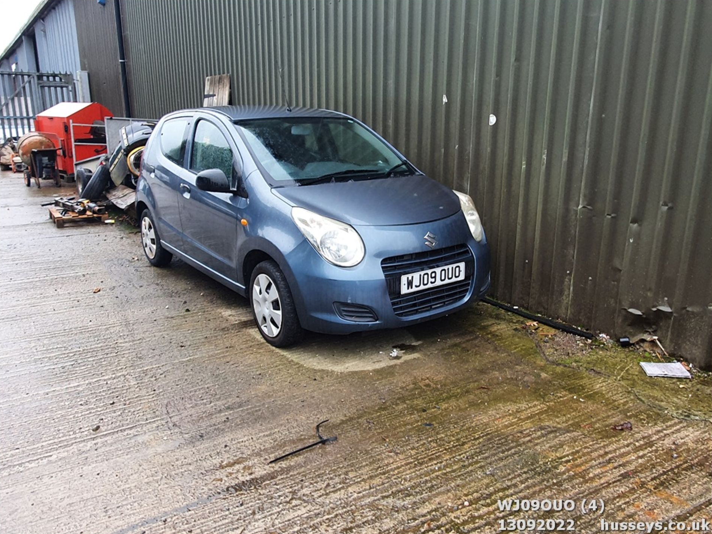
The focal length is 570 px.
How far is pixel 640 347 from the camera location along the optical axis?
399 centimetres

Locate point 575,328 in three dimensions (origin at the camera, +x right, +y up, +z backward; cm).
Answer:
(169, -47, -436)

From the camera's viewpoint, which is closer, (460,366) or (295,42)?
(460,366)

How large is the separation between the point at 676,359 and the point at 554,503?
1856mm

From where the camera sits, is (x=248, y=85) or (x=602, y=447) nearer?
(x=602, y=447)

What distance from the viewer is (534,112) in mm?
4464

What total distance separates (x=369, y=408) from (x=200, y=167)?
270 cm

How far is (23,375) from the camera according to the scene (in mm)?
3719

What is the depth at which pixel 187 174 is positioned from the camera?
499 centimetres

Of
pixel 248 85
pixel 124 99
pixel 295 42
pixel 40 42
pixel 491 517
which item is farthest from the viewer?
pixel 40 42

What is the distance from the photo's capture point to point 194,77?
428 inches

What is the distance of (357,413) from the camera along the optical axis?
326 cm

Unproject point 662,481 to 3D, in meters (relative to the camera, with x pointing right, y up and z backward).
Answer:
(1.45, -1.02, -2.69)

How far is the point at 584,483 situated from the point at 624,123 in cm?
243

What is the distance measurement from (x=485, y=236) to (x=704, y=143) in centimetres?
163

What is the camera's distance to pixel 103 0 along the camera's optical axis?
14.7 meters

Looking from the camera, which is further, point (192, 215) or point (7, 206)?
point (7, 206)

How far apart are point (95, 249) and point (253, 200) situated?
3.78m

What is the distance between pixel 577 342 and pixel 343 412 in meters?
1.96

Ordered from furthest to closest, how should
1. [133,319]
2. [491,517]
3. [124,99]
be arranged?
[124,99]
[133,319]
[491,517]

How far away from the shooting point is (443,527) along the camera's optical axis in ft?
7.86

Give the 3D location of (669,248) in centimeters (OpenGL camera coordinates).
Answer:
(204, 12, -370)

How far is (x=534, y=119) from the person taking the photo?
4.48 metres
